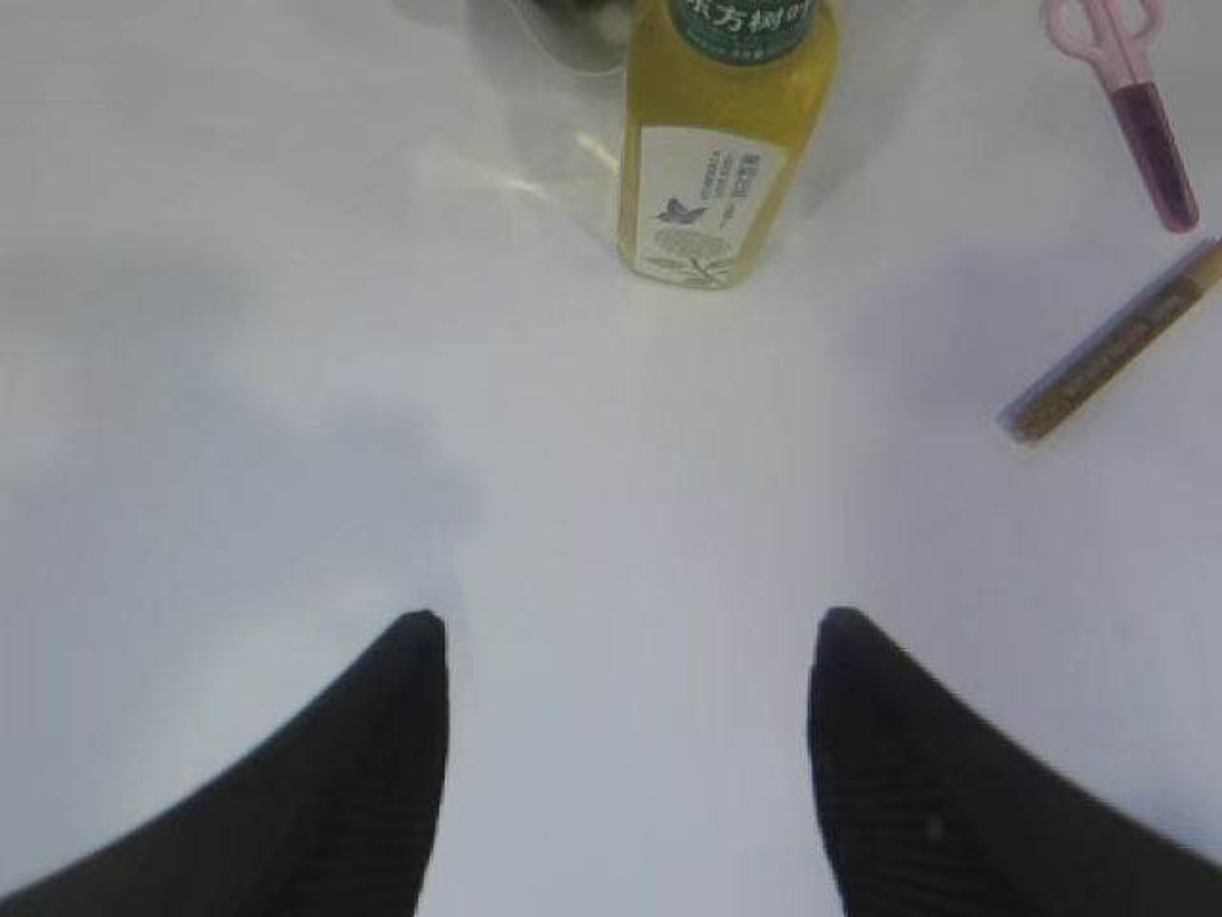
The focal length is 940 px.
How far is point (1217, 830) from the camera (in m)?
0.35
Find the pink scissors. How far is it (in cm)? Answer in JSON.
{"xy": [1135, 94], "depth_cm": 40.5}
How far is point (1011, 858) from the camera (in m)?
0.07
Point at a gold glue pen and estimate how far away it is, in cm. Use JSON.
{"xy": [1119, 344], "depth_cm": 37.8}
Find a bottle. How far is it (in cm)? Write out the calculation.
Pixel: (726, 142)
Endpoints: (624, 137), (807, 147)
Apparent size = sqrt((807 - 624)^2 + (147 - 137)^2) = 183 px
Physical size: about 5.5 cm
Distance from the camera = focal length * physical size / apparent size = 940 * 5.5 / 183 = 28.3 cm
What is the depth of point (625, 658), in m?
0.36
